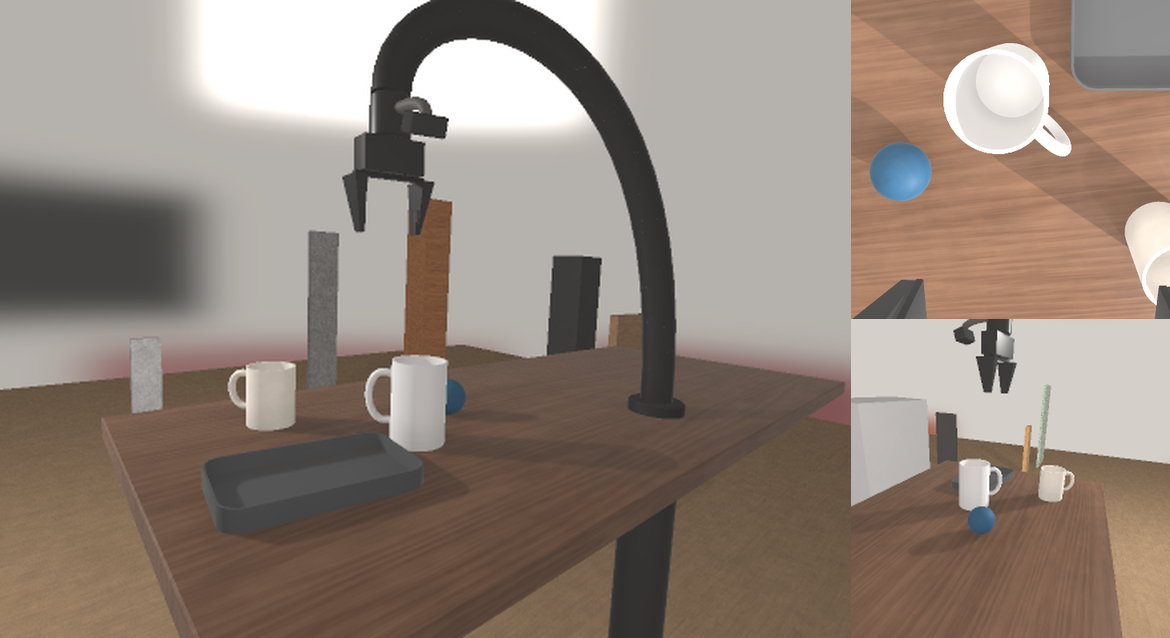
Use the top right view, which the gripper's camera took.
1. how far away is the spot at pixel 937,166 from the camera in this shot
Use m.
0.408 m.
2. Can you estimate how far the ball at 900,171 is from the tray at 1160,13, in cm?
27.2 cm.
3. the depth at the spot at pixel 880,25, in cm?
36.8 cm.
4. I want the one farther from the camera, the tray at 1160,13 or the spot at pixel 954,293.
The spot at pixel 954,293.
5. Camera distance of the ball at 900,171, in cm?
35.5 cm.
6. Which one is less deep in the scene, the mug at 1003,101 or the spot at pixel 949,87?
The spot at pixel 949,87.
